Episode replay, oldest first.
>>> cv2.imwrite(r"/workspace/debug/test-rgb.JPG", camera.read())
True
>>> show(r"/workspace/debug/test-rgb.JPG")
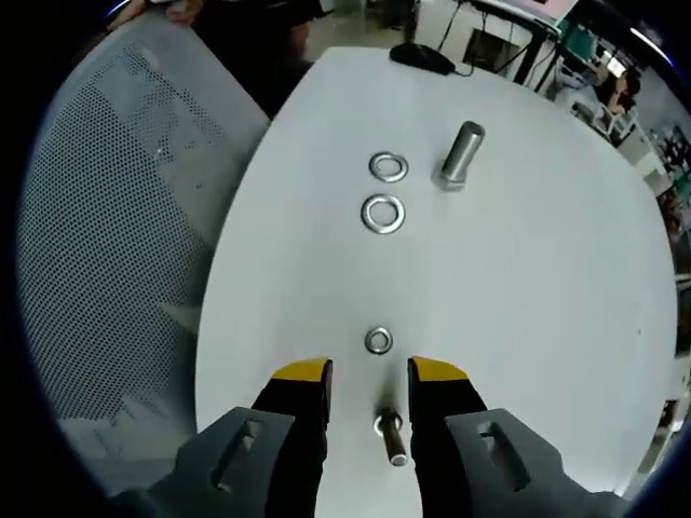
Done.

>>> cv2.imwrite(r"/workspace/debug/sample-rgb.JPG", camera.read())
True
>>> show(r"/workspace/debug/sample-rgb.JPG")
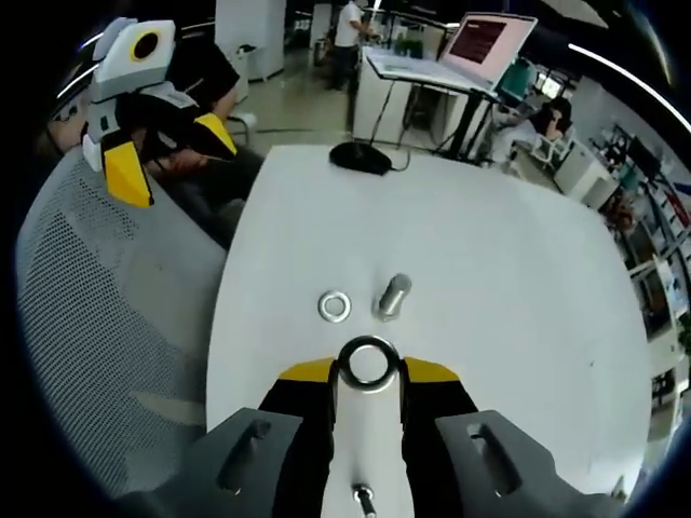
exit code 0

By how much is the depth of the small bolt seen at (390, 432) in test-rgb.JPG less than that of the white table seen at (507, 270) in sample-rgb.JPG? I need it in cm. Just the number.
19.9
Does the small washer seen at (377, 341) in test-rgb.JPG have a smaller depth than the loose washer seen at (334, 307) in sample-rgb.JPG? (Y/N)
Y
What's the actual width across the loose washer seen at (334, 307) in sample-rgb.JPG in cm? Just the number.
3.7
